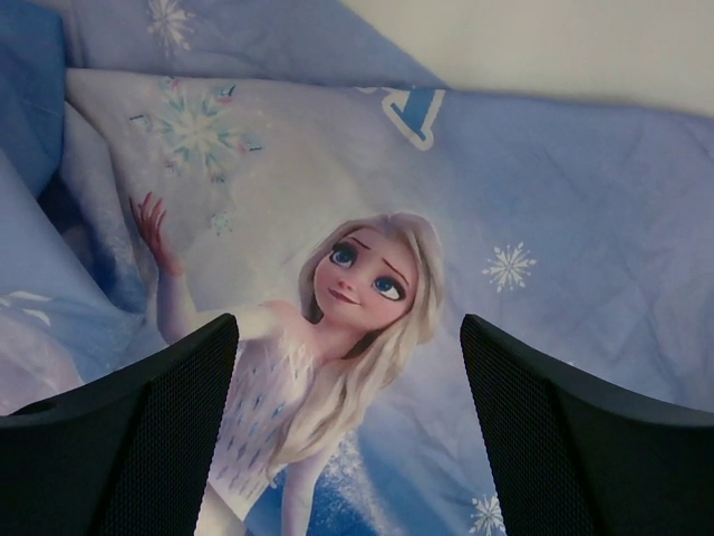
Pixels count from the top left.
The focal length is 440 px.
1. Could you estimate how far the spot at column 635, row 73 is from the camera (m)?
I'd say 0.262 m.
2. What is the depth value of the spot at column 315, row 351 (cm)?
It's about 28.9 cm away.
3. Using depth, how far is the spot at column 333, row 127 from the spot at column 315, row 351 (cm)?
Just about 14.1 cm.
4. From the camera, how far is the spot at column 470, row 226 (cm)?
I'd estimate 27.4 cm.
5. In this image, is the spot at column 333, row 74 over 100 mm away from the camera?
Yes
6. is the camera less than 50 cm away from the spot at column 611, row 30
Yes
